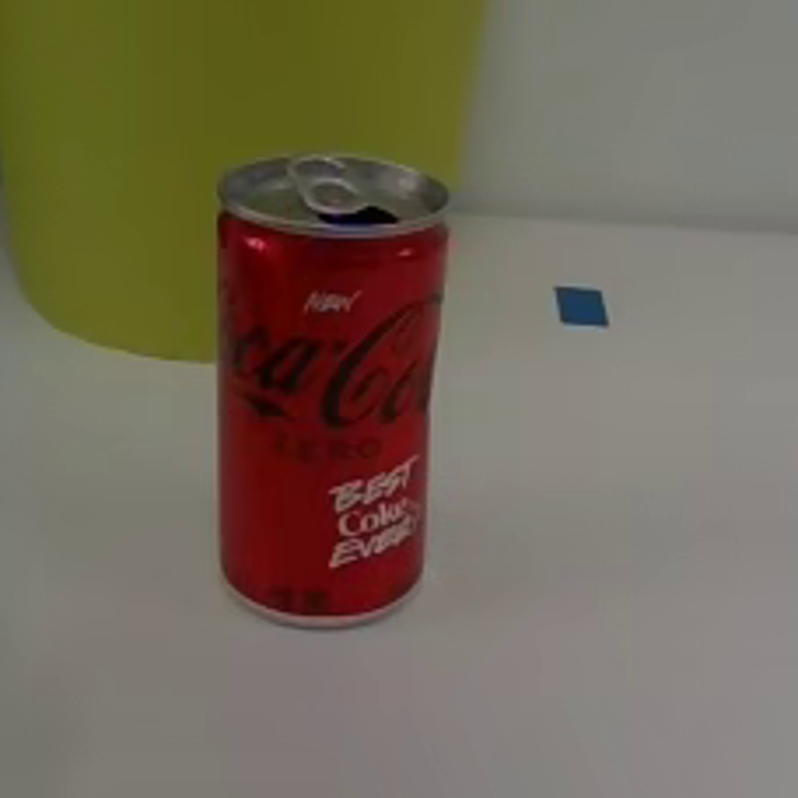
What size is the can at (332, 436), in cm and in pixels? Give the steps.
Actual size ≈ 11.1 cm
Edge pixels: (332, 159), (332, 624)
Size in the image = 624 - 159 = 465 px
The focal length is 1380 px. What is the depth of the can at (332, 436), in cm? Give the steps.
Distance from the camera = focal length × actual size / size in the image = 1380 × 11.1 / 465 = 32.9 cm
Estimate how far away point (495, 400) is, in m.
0.462
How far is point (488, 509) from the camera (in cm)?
39.8
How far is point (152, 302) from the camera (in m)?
0.455
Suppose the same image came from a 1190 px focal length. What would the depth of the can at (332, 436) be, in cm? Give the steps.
Distance from the camera = focal length × actual size / size in the image = 1190 × 11.1 / 465 = 28.4 cm
